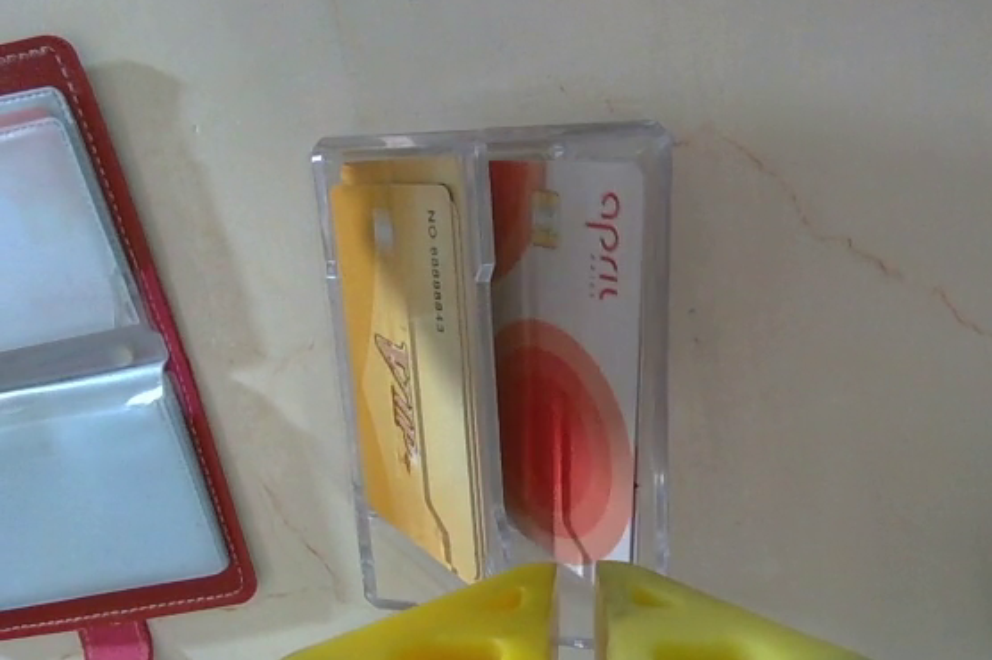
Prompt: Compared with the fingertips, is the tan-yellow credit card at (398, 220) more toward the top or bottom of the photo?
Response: Top

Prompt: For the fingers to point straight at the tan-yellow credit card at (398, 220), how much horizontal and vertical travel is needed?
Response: Left: 1.5 in, up: 1.2 in

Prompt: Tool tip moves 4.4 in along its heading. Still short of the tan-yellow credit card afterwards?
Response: No

